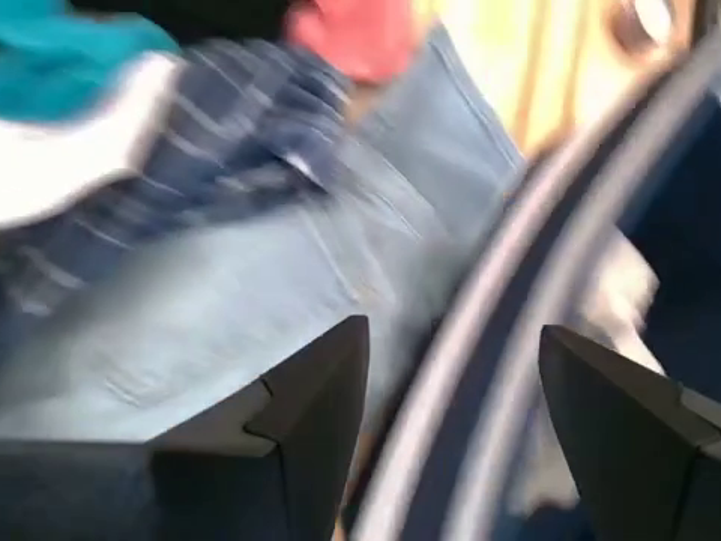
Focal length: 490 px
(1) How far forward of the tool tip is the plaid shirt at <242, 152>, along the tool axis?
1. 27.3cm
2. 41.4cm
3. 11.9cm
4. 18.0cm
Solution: 4.
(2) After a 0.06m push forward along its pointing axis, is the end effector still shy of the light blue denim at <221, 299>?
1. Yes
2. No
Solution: 1.
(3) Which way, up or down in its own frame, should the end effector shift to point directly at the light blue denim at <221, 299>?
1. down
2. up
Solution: 1.
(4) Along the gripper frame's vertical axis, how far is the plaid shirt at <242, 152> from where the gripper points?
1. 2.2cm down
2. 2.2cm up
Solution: 2.
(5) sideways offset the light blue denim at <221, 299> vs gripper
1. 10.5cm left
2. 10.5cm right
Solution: 1.
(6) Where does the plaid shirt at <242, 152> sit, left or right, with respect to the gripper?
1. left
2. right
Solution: 1.
